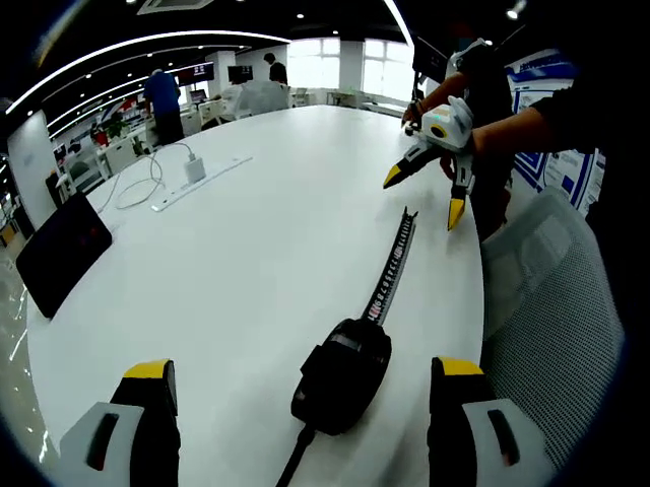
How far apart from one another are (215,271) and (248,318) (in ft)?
0.275

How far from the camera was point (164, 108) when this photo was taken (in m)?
1.755

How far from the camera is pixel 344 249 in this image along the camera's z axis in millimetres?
295

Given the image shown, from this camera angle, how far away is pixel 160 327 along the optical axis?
0.645 ft

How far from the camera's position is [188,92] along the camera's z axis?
2.482m

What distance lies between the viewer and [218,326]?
0.680 ft

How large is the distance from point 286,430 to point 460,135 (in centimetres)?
40.5

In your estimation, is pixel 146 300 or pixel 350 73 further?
pixel 350 73

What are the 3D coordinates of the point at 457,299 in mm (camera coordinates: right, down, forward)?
(193, 57, 235)

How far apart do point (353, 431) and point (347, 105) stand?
5.691 meters

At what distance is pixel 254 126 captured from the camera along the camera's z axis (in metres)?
0.882

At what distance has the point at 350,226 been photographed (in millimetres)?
330

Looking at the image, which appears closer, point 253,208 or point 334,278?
point 334,278

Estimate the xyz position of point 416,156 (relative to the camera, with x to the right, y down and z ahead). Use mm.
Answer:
(182, -173, 314)

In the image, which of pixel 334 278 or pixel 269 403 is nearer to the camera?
pixel 269 403

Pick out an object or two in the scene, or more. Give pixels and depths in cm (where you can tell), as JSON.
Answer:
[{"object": "grey mesh chair", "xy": [553, 294]}, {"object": "case", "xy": [344, 373], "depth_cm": 10.5}]

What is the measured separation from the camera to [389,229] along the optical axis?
1.078 feet

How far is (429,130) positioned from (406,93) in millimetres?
5383
